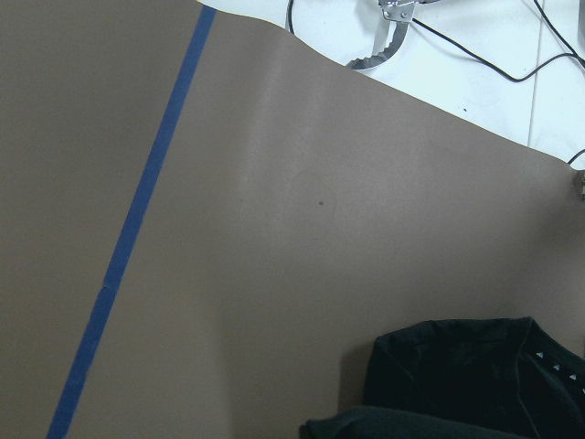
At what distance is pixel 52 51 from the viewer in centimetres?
27.4

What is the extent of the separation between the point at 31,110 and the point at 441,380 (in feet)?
1.103

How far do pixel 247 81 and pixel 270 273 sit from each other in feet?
0.464

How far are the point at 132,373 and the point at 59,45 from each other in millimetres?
215

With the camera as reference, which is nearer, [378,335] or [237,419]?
[237,419]

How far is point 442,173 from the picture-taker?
0.357 m

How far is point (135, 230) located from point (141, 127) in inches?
2.73

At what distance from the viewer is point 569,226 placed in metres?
0.393

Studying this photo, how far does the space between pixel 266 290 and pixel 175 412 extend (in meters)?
0.094

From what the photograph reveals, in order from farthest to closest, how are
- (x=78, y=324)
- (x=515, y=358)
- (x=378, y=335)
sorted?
1. (x=515, y=358)
2. (x=378, y=335)
3. (x=78, y=324)

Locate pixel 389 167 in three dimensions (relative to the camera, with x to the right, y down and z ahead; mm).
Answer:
(78, -43, 341)

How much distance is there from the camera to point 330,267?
0.311 m

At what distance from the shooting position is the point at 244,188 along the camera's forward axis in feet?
0.983

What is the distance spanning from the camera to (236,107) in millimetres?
307

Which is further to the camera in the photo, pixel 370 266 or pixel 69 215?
pixel 370 266

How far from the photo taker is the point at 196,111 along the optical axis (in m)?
0.298

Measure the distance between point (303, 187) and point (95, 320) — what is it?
0.164 m

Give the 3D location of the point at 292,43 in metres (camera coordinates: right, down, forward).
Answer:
(-0.001, -0.137, 0.327)

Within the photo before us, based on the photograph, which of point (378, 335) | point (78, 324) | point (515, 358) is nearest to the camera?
point (78, 324)

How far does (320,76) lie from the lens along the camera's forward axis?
1.096 ft

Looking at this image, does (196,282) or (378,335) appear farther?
(378,335)

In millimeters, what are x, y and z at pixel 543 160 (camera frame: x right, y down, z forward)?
(232, -57, 394)

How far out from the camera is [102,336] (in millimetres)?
256
